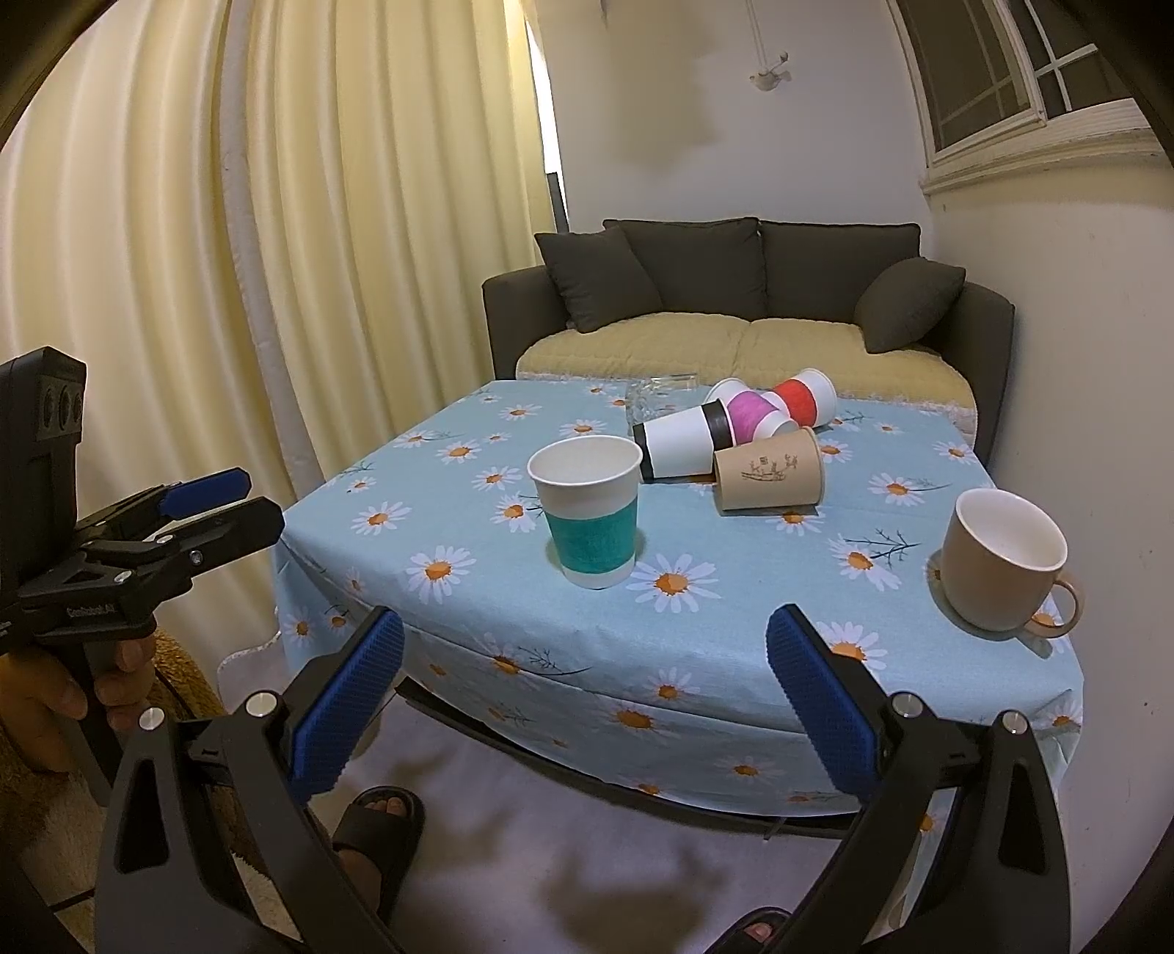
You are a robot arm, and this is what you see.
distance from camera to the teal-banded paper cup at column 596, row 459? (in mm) 305 millimeters
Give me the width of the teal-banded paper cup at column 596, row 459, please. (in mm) 60 millimeters
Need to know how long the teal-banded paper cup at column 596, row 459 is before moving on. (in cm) 10.5 centimeters
